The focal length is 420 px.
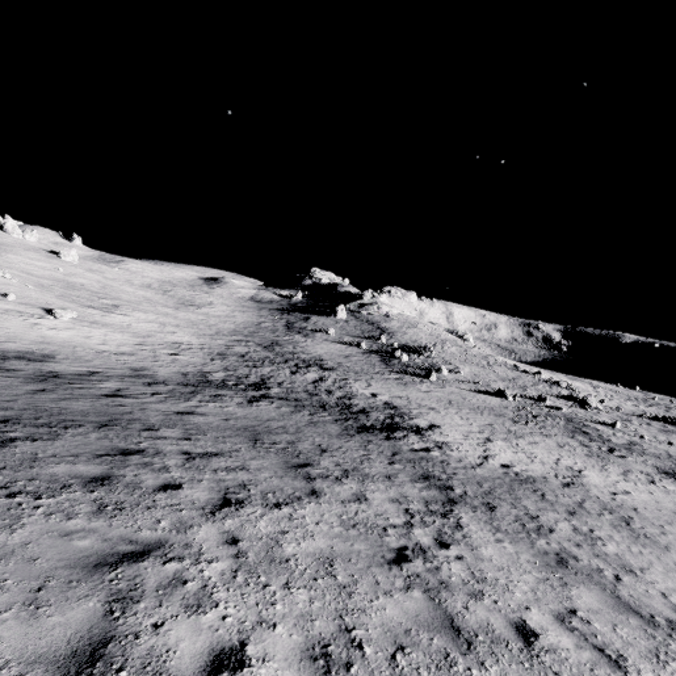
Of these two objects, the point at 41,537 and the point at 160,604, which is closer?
the point at 160,604

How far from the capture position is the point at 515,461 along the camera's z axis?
18.8 m

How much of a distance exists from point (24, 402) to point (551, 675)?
42.4 feet

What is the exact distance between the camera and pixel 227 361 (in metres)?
33.3

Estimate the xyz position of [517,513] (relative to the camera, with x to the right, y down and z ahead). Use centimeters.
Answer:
(462, 455, 1152)

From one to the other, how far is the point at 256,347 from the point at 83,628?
42.6 meters

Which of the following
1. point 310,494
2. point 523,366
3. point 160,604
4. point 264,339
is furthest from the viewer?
point 523,366

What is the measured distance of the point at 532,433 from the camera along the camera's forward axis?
27.6 m

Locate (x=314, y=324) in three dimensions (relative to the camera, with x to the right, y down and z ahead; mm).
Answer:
(-4504, -2400, 76107)

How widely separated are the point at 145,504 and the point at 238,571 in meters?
2.14

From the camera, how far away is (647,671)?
5.87 m

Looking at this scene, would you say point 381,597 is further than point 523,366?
No

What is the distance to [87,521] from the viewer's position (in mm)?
5628

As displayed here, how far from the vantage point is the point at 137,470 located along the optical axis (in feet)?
26.0

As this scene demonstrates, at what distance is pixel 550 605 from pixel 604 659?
3.62ft

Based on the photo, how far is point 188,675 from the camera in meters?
3.66

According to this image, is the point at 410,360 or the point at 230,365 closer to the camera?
the point at 230,365

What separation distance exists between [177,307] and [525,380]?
178ft

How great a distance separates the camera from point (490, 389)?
4781 cm

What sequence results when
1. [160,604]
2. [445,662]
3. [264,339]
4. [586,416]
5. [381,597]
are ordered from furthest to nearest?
1. [264,339]
2. [586,416]
3. [381,597]
4. [445,662]
5. [160,604]

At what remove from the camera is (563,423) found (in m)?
34.8

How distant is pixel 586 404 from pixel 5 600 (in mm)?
57774

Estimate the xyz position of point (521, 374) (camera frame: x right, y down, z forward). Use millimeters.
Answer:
(27077, 5382, 64746)
